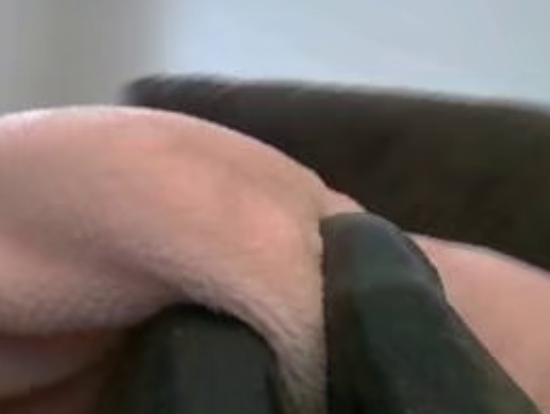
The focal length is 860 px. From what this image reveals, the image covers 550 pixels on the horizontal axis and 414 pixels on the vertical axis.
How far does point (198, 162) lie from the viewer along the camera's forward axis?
8.0cm

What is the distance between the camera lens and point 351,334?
0.070m

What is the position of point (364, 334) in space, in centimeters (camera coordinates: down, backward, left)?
(1.0, -6.8, -0.7)

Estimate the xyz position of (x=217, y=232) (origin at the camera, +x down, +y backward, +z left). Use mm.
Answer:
(2, -74, 5)

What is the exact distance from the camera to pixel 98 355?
7.2cm

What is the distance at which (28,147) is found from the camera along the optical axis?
7.9 centimetres

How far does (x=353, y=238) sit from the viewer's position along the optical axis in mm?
83

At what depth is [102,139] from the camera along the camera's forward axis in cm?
7.9

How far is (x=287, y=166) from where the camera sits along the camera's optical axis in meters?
0.091

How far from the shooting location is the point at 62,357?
73 mm

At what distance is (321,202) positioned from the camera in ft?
0.303
